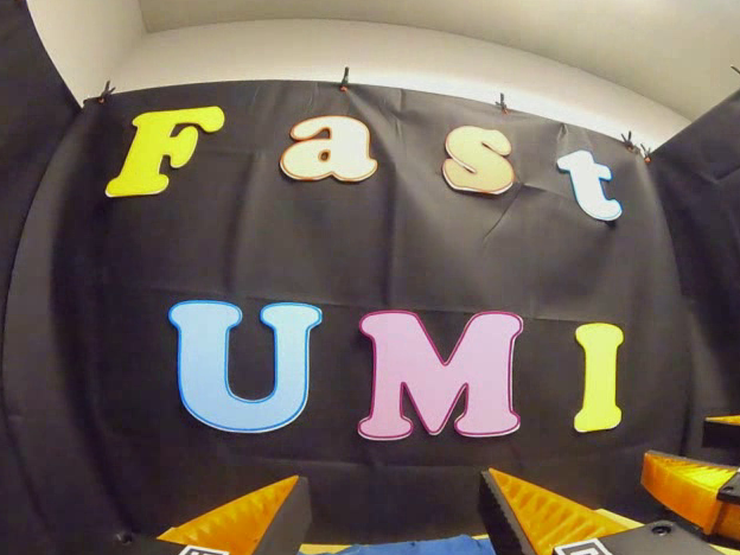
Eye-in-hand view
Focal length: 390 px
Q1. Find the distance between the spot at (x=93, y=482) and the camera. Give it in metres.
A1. 0.596 metres

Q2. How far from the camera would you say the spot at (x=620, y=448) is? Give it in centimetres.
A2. 68.7 centimetres

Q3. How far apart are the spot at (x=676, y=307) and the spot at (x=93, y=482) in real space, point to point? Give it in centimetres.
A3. 160.9 centimetres

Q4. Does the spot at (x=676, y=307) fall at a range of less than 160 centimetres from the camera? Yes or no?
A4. yes

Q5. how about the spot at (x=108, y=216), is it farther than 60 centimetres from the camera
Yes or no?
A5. yes

